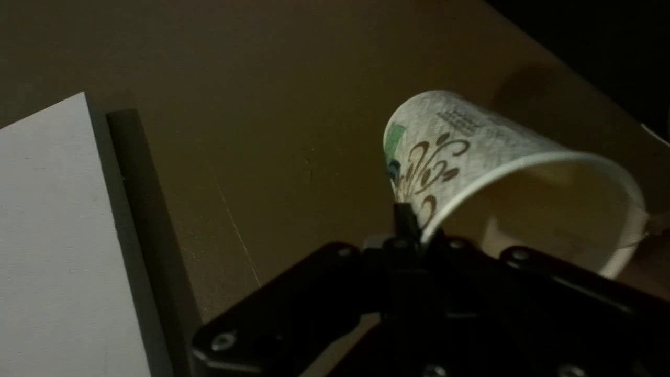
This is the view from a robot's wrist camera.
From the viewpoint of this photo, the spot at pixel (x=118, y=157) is 484 mm away.
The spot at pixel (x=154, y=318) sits 362 mm from the camera.
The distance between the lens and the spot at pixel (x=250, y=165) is 450 mm.
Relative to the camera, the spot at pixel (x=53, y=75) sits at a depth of 583 mm.
